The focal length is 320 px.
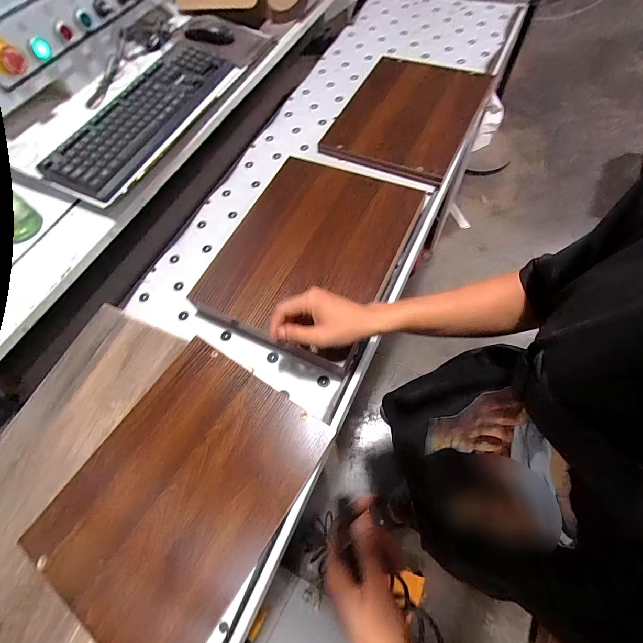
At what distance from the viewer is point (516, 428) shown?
0.891 ft

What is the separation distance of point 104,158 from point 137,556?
24.45 inches

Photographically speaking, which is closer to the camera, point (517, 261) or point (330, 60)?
point (330, 60)

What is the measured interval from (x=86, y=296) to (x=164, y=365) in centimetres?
45.2

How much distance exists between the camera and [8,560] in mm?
452

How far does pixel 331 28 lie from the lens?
131.6 centimetres

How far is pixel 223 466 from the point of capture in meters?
0.485

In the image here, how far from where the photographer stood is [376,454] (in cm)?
136.3

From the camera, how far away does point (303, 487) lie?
0.475 m

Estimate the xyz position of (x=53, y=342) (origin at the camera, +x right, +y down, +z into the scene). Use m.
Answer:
(-0.672, 0.053, 0.812)

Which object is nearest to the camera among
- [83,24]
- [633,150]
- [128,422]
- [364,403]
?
[128,422]

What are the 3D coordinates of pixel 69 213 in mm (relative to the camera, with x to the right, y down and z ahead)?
(-453, -193, 581)

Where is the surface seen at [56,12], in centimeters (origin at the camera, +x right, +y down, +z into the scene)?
(-46.5, -54.2, 56.8)

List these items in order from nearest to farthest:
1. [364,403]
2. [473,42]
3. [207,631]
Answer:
[207,631] → [473,42] → [364,403]

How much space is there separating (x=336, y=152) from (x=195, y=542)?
0.803 meters

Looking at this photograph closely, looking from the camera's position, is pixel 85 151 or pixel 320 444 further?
pixel 85 151

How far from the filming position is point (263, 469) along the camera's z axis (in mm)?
486

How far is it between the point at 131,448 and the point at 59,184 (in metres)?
0.453

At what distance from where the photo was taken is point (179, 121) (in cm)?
63.7

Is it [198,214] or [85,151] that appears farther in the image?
[198,214]

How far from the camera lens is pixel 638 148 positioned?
1706 mm

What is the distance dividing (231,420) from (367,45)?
105.7 centimetres

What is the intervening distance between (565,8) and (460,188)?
3.251 ft
